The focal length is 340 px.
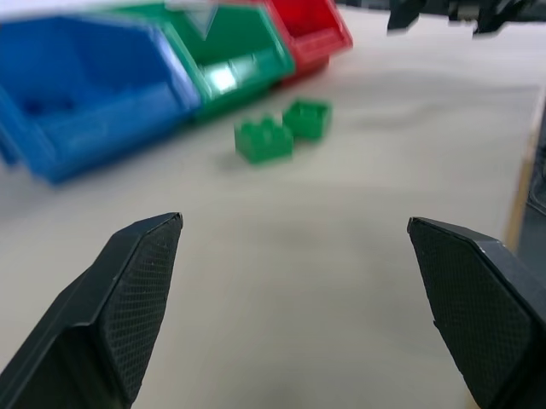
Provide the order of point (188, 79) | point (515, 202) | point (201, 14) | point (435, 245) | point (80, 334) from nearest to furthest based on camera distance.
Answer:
point (80, 334) → point (435, 245) → point (515, 202) → point (188, 79) → point (201, 14)

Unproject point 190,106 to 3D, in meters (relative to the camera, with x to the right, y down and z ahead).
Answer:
(-0.059, -0.072, 0.245)

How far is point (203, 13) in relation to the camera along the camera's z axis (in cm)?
36.2

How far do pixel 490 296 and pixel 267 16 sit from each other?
0.329 metres

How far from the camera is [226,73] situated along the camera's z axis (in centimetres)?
27.5

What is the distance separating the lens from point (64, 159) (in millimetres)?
191

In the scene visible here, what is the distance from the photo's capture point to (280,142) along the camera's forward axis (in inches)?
9.14

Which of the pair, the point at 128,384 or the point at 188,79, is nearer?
the point at 128,384

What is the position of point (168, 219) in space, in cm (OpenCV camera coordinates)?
(-2.8, 0.4, 9.1)

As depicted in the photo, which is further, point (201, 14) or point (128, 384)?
point (201, 14)

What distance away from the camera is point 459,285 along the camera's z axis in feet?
0.245

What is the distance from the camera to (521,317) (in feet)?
0.189

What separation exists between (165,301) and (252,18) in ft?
1.048

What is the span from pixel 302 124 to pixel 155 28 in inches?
5.13

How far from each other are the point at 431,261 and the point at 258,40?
310 millimetres

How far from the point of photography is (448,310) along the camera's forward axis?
0.260ft

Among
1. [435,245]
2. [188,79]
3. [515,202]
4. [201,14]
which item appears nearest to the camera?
[435,245]

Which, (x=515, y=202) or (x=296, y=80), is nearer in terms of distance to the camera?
(x=515, y=202)

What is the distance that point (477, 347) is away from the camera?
6.8 cm

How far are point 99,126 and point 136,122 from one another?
2.3 centimetres

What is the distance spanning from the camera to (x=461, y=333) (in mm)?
74

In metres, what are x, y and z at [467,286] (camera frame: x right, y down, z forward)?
(0.042, 0.018, 0.072)

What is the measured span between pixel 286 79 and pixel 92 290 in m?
0.343
